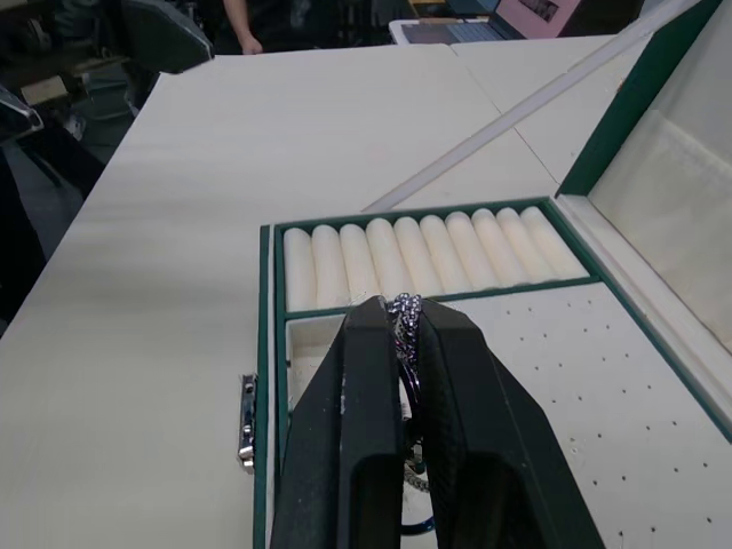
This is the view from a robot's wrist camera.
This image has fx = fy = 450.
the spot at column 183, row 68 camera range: 19.0 cm
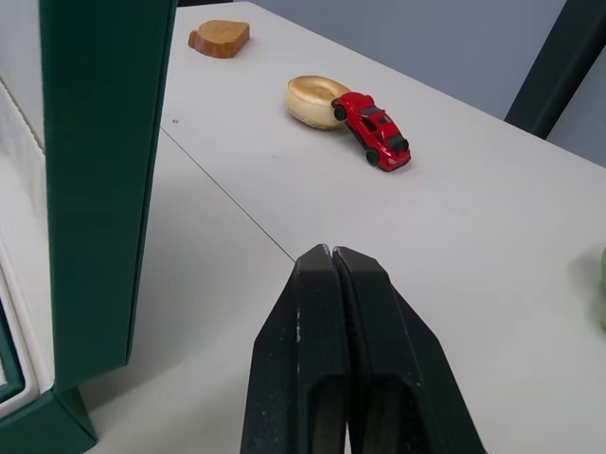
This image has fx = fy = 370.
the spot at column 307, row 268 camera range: 7.7 cm
